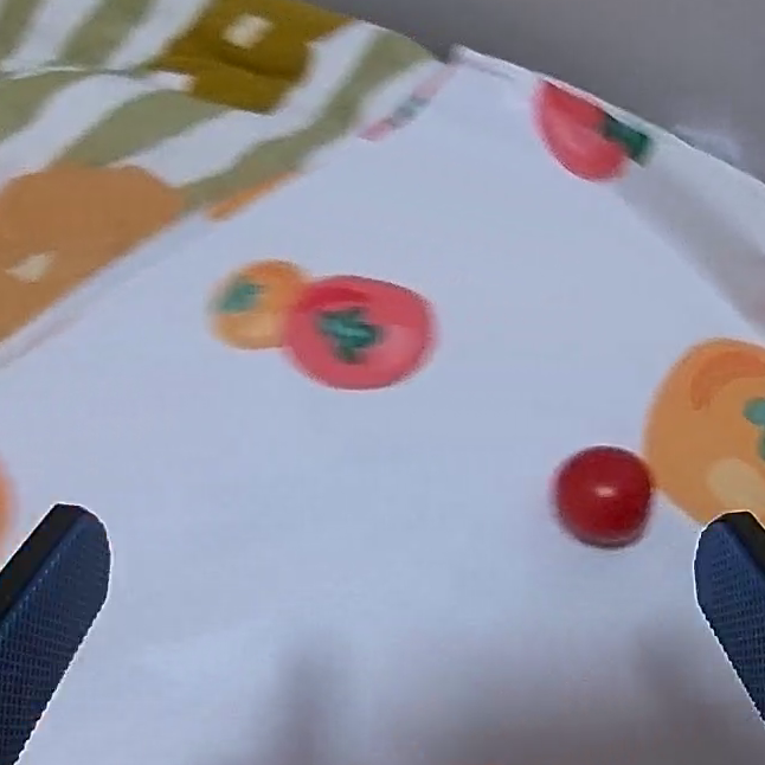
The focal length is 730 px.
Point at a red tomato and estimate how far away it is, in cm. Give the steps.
Location: (353, 335)
Endpoints: (286, 322), (431, 346)
Apparent size = sqrt((431 - 286)**2 + (346 - 322)**2) = 147 px
Actual size ~ 6.0 cm
Distance from the camera = focal length * actual size / apparent size = 730 * 6.0 / 147 = 29.8 cm
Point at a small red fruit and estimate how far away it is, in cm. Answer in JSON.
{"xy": [603, 490], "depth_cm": 21.7}
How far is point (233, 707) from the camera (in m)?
0.20
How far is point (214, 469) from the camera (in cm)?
25.3
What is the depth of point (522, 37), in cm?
90.4
